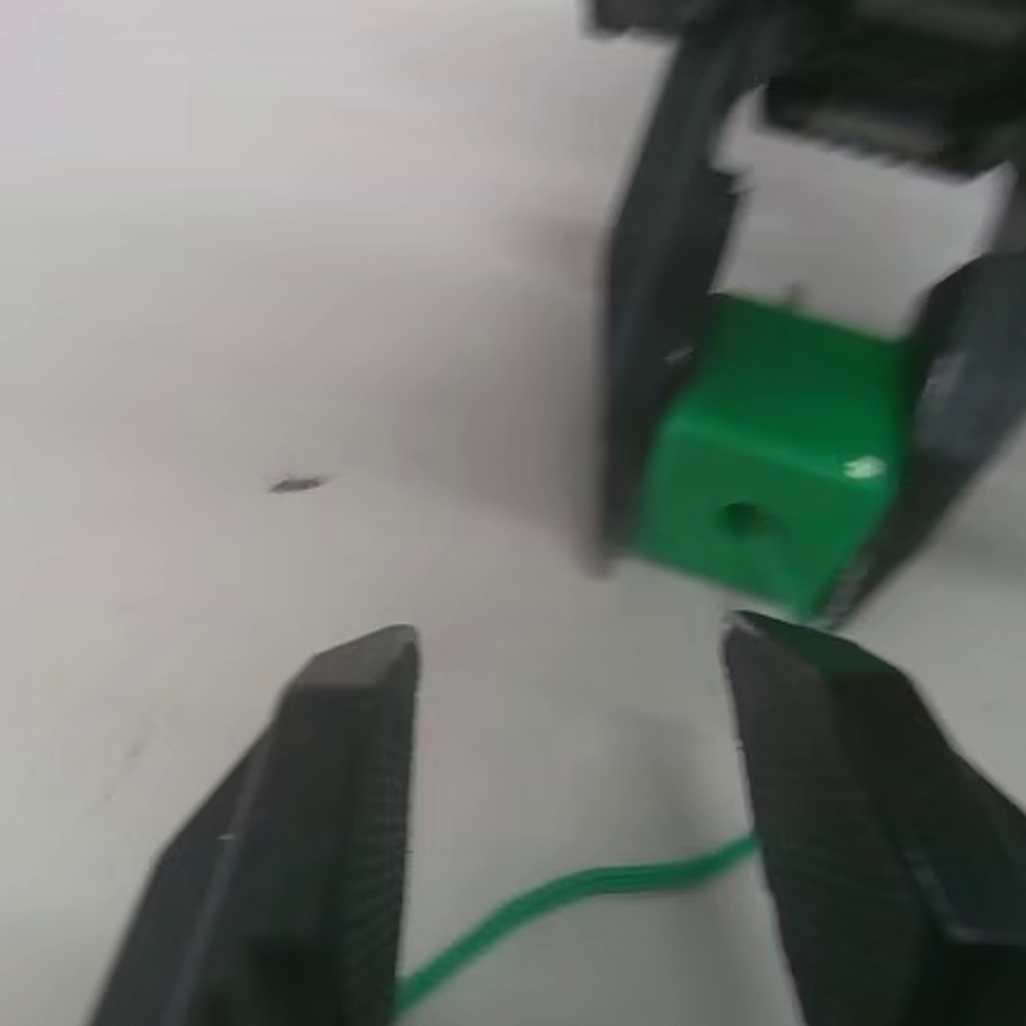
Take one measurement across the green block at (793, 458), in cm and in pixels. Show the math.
Physical size ≈ 2.9 cm
Endpoints: (671, 411), (891, 496)
Apparent size = sqrt((891 - 671)^2 + (496 - 411)^2) = 236 px
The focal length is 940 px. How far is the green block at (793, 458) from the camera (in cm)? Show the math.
Distance from the camera = focal length * physical size / apparent size = 940 * 2.9 / 236 = 11.6 cm
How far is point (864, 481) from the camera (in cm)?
11.5
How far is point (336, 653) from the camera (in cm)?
8.5
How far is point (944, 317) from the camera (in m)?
0.12
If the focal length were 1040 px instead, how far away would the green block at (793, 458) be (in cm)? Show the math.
Distance from the camera = focal length * physical size / apparent size = 1040 * 2.9 / 236 = 12.8 cm
